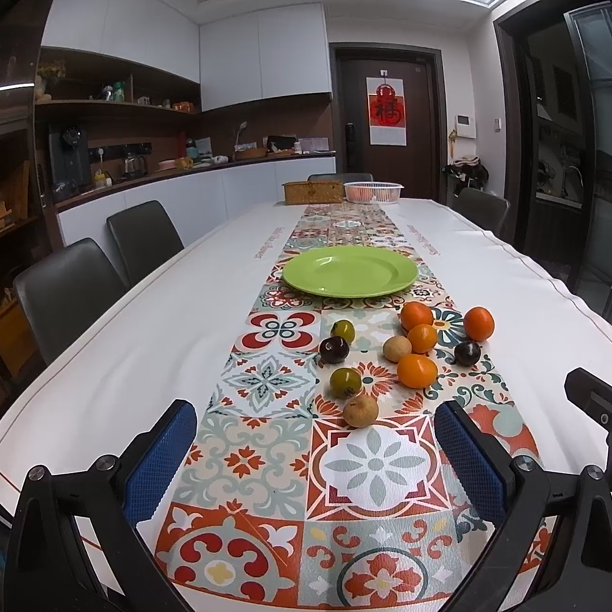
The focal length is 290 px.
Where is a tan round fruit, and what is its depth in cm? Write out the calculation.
Pixel: (395, 347)
Edge pixels: (384, 356), (408, 339)
Size in the image = sqrt((408 - 384)**2 + (356 - 339)**2) = 29 px
Real size ~ 2.9 cm
Distance from the camera = focal length * real size / size in the image = 290 * 2.9 / 29 = 29.0 cm
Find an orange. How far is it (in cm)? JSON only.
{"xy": [479, 321], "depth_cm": 28.7}
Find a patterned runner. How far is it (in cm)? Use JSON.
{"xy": [291, 509], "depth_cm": 16.3}
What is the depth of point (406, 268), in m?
0.454
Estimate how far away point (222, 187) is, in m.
1.986
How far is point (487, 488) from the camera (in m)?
0.061
